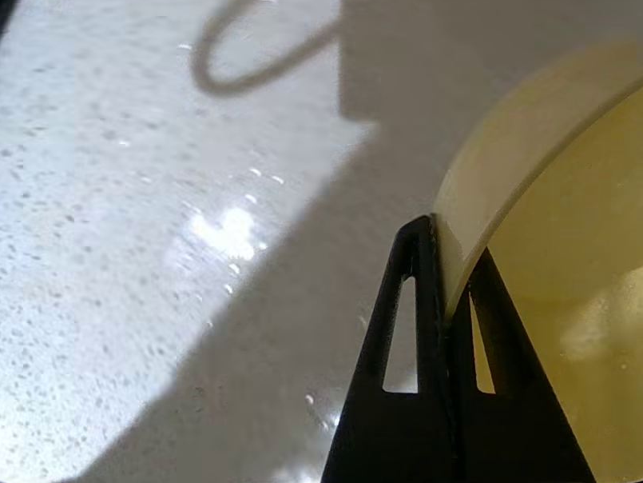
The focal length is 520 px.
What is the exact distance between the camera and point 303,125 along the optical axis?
246 mm

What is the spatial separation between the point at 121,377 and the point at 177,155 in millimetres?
124

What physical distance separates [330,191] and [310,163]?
0.017 meters

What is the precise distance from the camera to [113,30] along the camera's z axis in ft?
0.767

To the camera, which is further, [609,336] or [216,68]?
[216,68]

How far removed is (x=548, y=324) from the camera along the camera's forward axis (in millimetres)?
169

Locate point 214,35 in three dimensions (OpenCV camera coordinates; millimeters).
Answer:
(-45, -88, 232)

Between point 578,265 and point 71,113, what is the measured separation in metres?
0.220

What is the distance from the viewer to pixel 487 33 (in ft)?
0.756

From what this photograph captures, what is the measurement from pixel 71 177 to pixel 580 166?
8.56 inches

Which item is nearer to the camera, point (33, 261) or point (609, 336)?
point (609, 336)

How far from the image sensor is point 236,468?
1.005 feet

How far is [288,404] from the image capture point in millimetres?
292

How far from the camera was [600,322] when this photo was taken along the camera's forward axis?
0.169 m

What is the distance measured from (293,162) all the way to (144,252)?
8.6 centimetres

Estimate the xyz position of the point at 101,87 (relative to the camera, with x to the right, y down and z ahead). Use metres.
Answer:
(-0.095, -0.067, 0.241)

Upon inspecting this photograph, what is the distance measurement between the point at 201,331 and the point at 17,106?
0.131 metres

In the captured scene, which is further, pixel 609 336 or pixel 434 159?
pixel 434 159

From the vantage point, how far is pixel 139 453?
11.89 inches

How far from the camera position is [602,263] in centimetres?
16.4

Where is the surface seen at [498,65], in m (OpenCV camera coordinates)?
(0.082, -0.081, 0.236)
